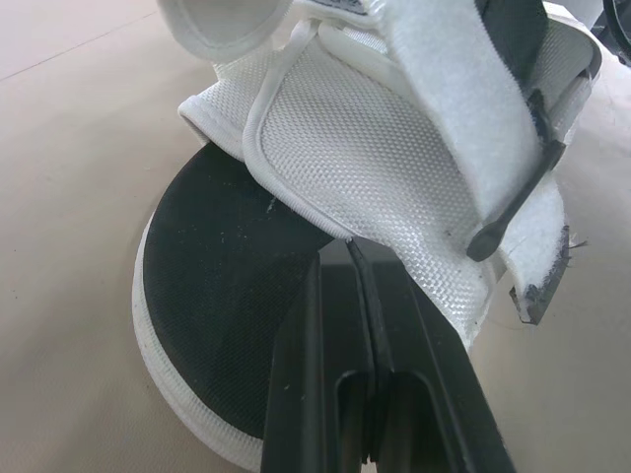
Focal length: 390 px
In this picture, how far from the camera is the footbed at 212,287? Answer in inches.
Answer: 3.9
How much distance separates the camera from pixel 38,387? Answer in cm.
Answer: 9.3
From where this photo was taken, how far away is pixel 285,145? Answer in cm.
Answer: 10.6
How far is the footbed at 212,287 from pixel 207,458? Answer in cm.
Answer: 3.9
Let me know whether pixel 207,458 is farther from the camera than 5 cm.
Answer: yes
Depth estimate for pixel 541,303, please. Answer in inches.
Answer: 4.0
